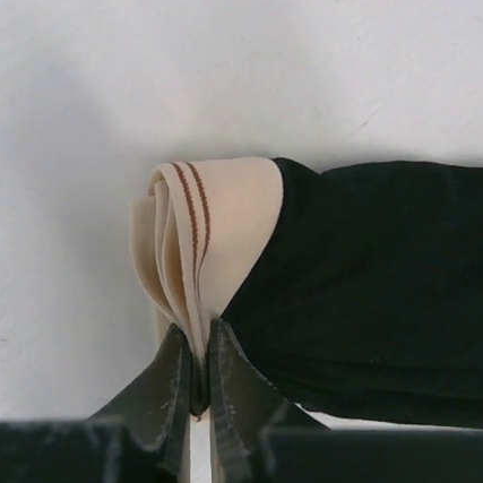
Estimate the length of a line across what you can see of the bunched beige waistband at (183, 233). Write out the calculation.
Physical span ≈ 3.7 cm
Endpoints: (135, 207), (250, 270)
Span in pixels = √((250 - 135)² + (270 - 207)²) = 131 px
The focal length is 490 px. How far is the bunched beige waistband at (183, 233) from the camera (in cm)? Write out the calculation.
Depth = focal length × physical span / span in pixels = 490 × 3.7 / 131 = 13.8 cm
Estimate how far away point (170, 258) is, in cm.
12.6
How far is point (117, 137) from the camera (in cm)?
14.1
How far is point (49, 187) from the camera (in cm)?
13.8
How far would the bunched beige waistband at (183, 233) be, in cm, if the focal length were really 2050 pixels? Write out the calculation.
Depth = focal length × physical span / span in pixels = 2050 × 3.7 / 131 = 57.9 cm
